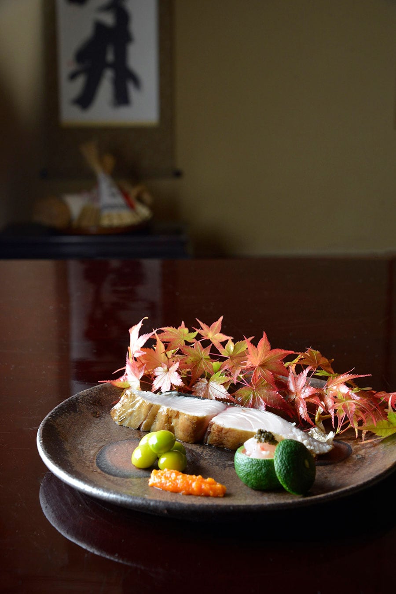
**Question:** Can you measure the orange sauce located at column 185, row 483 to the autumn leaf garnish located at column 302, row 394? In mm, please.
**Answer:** ~149 mm

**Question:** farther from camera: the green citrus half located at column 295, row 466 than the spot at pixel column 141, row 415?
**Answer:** No

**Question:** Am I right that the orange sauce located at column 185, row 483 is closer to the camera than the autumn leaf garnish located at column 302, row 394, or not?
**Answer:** Yes

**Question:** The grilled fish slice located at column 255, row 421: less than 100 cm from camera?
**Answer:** Yes

